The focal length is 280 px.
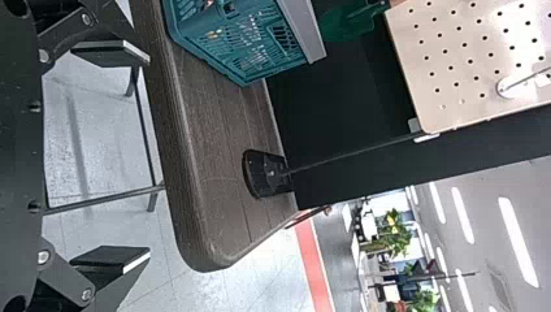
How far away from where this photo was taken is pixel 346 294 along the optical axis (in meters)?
3.502

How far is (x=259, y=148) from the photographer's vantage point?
0.505 m

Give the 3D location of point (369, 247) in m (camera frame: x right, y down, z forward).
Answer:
(1.356, 1.406, 4.251)

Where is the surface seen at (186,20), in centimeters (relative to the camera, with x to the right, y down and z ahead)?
(-10.3, -14.9, 31.0)

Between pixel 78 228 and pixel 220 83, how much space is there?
2.620ft

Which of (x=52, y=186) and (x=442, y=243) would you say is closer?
(x=52, y=186)

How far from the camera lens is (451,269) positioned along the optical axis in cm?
321.9

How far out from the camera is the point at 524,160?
0.471 m

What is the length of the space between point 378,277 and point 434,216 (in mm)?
1286

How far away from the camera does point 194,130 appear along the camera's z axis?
325mm

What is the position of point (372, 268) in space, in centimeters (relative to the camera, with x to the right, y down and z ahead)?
(140.8, 173.7, 428.6)

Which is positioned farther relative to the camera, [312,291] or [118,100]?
[312,291]

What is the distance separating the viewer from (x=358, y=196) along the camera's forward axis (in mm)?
577

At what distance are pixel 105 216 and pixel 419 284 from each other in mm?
3805

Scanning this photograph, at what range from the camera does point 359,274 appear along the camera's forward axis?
4.234 meters

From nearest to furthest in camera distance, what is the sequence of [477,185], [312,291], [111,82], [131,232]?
[131,232] → [111,82] → [312,291] → [477,185]

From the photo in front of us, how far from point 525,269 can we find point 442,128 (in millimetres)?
3225

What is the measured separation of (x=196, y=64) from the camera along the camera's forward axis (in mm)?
371

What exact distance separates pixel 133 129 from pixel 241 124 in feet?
3.144

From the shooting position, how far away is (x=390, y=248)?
3.935 meters

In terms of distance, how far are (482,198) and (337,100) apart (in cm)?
299.8

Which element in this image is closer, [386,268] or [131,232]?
[131,232]

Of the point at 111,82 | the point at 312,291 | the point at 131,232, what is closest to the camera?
the point at 131,232
